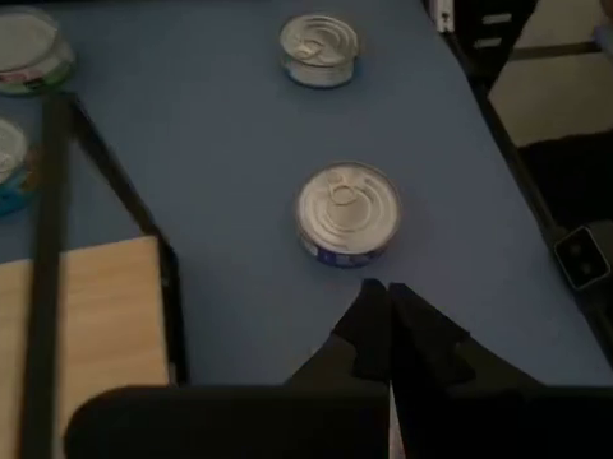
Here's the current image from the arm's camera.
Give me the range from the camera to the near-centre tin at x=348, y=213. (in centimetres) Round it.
33
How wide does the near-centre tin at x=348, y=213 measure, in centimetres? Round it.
8
